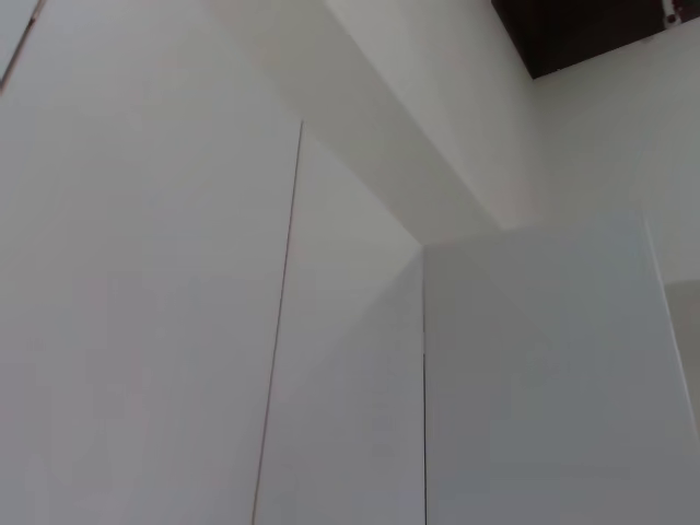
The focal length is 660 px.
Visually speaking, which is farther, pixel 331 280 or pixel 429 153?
pixel 429 153

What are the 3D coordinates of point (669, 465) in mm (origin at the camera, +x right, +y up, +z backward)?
(429, -262, -882)

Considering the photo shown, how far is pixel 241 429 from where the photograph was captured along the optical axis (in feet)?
2.324

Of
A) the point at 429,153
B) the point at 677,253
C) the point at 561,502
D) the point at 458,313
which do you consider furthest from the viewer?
the point at 677,253

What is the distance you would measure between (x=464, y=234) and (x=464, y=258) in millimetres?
360

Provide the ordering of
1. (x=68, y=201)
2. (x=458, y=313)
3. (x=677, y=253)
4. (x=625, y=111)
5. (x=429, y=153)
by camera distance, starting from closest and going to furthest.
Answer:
1. (x=68, y=201)
2. (x=458, y=313)
3. (x=429, y=153)
4. (x=677, y=253)
5. (x=625, y=111)

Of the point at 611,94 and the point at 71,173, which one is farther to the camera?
the point at 611,94

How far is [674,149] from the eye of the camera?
214.6 centimetres

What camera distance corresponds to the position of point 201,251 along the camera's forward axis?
2.334 ft

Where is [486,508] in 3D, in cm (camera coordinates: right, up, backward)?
(20.9, -35.3, -97.8)

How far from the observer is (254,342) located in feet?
2.482

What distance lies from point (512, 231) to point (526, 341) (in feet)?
0.687

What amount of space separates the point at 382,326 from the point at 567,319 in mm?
291

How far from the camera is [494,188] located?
1826 millimetres

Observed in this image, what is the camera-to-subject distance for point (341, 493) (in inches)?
33.31

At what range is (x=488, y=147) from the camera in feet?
6.128

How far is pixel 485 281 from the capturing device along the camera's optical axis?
115.4 centimetres

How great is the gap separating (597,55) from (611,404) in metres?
1.910

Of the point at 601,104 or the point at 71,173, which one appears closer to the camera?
the point at 71,173

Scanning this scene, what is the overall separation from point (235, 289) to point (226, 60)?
0.966 ft

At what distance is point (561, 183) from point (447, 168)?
938 mm

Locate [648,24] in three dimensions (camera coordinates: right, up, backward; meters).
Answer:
(1.080, 0.857, -2.381)

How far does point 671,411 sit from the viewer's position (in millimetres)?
913
